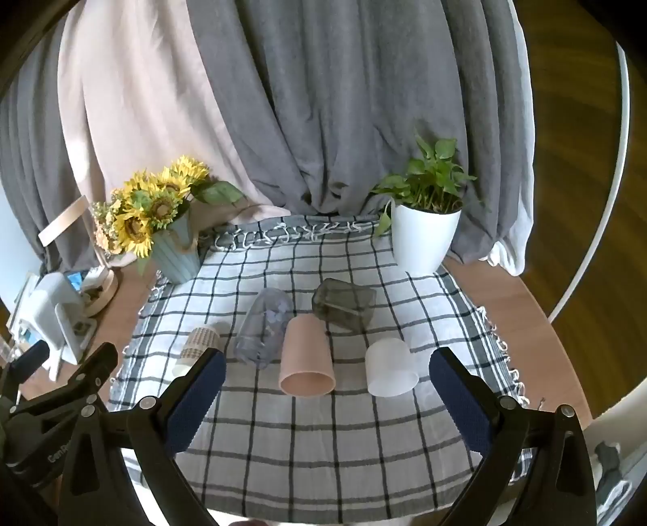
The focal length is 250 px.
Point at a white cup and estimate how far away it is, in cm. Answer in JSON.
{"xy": [392, 375], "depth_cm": 28.5}
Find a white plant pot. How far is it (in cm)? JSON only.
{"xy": [423, 236], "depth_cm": 43.0}
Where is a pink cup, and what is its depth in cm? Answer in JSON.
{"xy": [306, 362], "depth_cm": 29.6}
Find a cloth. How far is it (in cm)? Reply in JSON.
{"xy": [347, 455], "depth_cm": 25.9}
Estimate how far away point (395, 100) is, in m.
0.413
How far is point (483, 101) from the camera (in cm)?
31.1
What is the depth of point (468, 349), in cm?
35.9
